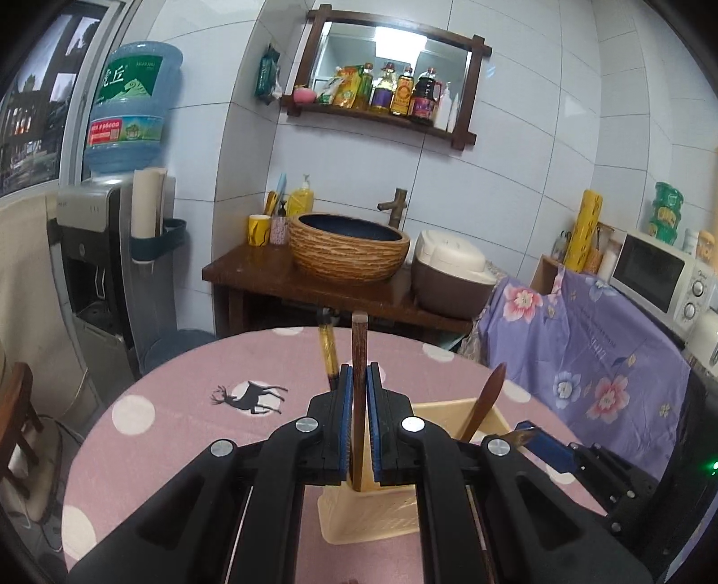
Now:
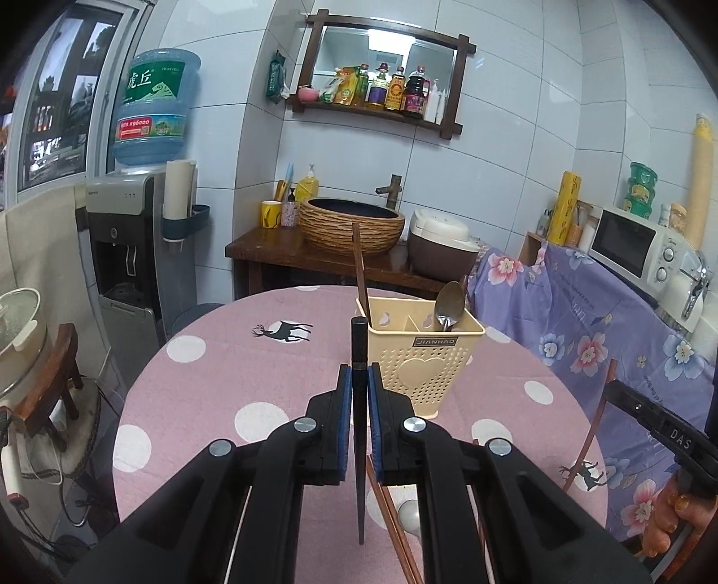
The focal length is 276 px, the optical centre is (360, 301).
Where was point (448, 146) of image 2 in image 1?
[459, 157]
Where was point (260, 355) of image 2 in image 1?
[218, 433]
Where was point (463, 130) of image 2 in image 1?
[477, 141]
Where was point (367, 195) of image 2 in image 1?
[368, 210]
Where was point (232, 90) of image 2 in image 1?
[215, 88]
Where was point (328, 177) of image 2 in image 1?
[325, 189]
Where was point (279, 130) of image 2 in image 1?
[272, 135]
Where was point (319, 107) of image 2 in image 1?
[316, 109]
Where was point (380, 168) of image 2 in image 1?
[383, 181]
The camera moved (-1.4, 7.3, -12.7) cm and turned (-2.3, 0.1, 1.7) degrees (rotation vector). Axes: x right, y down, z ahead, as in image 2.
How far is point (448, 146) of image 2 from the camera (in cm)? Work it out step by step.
Match in image 1: (459, 157)
Lens distortion: too large to triangulate
Depth by eye ≈ 105.6 cm
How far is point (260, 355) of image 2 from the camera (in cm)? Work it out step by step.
Match in image 1: (218, 433)
Lens distortion: too large to triangulate
Depth by eye ≈ 41.6 cm
